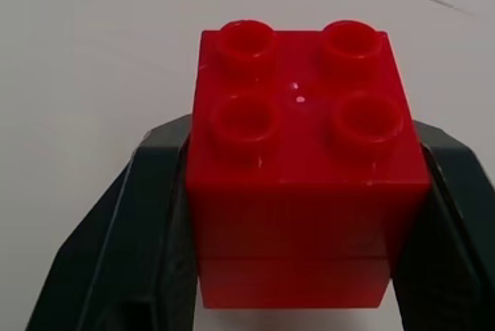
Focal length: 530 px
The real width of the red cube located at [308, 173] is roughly 3.1 cm.
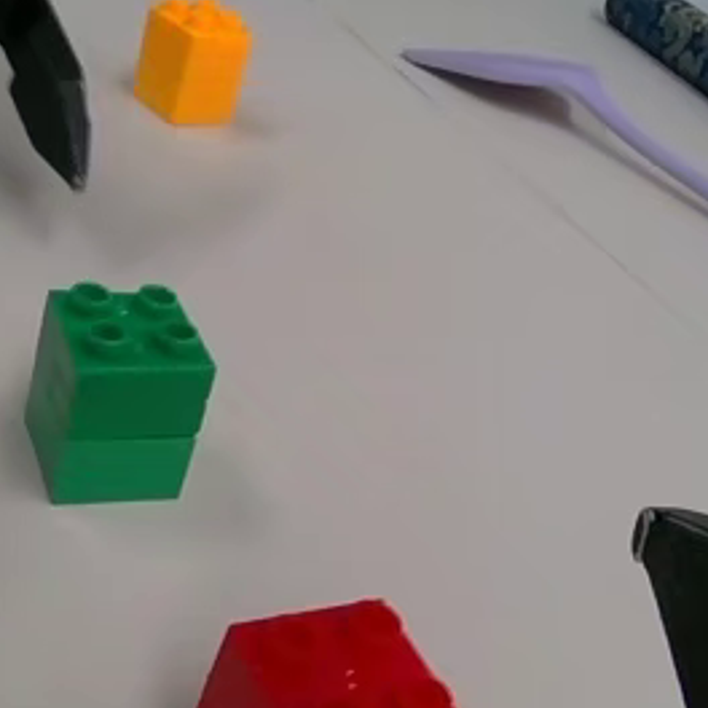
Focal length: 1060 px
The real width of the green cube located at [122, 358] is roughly 4.0 cm.
